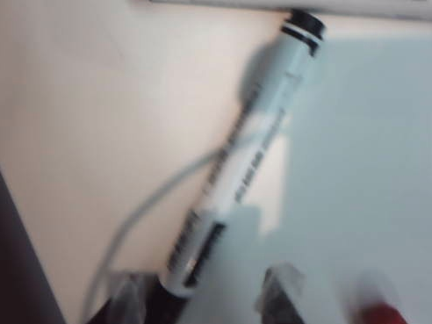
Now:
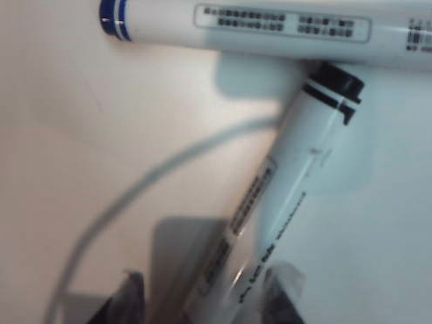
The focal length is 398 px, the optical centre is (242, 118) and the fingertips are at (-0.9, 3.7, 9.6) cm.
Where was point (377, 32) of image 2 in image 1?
out of view
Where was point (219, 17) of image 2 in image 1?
out of view
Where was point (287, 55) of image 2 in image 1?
[267, 4]
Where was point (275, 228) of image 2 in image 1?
[261, 138]
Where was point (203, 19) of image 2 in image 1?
out of view
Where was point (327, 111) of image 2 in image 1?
[296, 43]
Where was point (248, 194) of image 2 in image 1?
[240, 113]
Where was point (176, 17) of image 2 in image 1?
out of view
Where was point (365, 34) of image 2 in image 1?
out of view
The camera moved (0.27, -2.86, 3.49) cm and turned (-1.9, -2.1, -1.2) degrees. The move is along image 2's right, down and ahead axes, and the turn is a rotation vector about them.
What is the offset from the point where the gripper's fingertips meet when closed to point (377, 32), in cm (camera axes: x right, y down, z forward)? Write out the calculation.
Same point in image 1: out of view, so can't triangulate
Depth: about 9.9 cm
Right of the camera = (x - centre x) * depth / focal length = (377 - 242) * 9.9 / 398 = 3.4 cm
Down from the camera = (y - centre y) * depth / focal length = (32 - 118) * 9.9 / 398 = -2.1 cm
Offset = (right, down, depth) - fingertips = (3.4, -2.1, 9.9) - (-0.9, 3.7, 9.6) = (4.3, -5.8, 0.3) cm
Between the fingers? no
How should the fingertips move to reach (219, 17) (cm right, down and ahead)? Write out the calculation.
Same point in image 1: out of view, so can't triangulate
Depth: about 10.6 cm
Right of the camera = (x - centre x) * depth / focal length = (219 - 242) * 10.6 / 398 = -0.6 cm
Down from the camera = (y - centre y) * depth / focal length = (17 - 118) * 10.6 / 398 = -2.7 cm
Offset = (right, down, depth) - fingertips = (-0.6, -2.7, 10.6) - (-0.9, 3.7, 9.6) = (0.3, -6.4, 1.0) cm
Between the fingers? no
